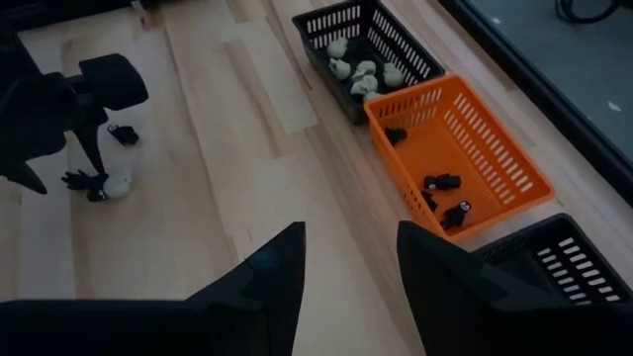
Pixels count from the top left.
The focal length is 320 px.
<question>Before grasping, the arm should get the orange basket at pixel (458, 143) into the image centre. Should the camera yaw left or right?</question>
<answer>right</answer>
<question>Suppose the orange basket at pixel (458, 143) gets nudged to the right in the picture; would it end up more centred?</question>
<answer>no</answer>
